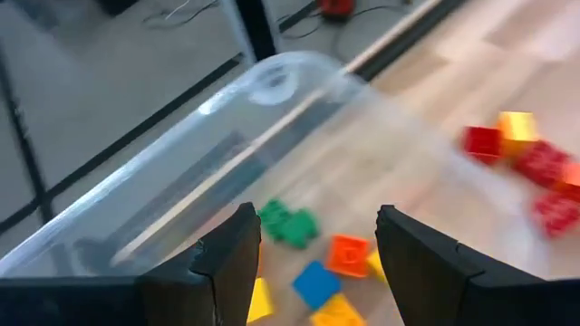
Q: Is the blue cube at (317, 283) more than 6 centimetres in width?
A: No.
